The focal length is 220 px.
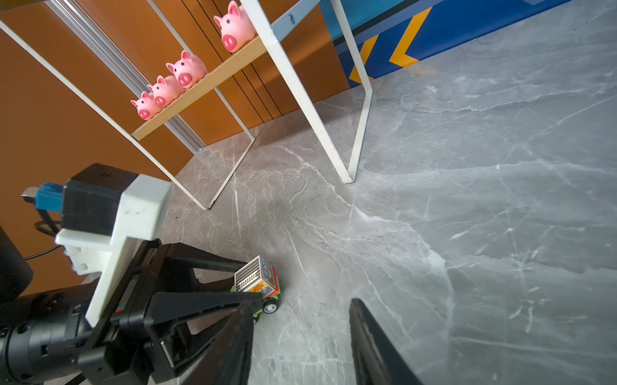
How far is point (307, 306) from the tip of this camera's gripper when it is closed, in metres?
0.098

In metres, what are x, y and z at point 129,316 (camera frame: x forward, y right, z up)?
(0.139, -0.110, -0.079)

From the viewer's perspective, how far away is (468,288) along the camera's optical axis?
0.134 metres

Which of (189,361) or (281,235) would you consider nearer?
(189,361)

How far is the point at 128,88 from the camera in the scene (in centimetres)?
68.2

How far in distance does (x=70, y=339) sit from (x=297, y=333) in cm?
15.2

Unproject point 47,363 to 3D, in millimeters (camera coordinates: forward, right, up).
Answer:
(139, -164, -107)

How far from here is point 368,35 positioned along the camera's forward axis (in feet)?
1.302

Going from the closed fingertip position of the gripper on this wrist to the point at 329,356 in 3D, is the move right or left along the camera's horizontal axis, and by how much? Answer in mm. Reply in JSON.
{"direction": "right", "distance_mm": 21}

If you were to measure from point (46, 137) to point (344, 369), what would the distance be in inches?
31.87

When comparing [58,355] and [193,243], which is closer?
[58,355]

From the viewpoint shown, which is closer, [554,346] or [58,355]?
[554,346]

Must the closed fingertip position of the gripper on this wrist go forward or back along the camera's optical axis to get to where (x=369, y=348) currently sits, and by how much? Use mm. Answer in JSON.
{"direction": "back", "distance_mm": 26}

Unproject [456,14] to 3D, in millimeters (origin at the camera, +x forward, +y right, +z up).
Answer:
(336, 242, 249)

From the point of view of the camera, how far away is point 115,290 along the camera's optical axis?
0.512 ft

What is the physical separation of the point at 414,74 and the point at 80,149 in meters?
0.819

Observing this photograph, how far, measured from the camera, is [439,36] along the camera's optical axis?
0.361 m

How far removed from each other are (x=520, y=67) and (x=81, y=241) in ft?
1.325

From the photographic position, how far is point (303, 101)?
0.624ft

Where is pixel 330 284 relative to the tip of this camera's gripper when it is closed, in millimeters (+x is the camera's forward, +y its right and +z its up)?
(90, 26, -28)

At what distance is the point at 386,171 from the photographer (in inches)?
9.24

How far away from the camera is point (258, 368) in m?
0.170

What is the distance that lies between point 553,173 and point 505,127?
0.059 m

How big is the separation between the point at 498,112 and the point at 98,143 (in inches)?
34.32

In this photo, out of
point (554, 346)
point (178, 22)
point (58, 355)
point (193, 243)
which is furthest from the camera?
point (178, 22)

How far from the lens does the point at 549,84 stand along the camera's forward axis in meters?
0.198

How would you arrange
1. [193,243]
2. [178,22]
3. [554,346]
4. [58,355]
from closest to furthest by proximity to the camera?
[554,346], [58,355], [193,243], [178,22]
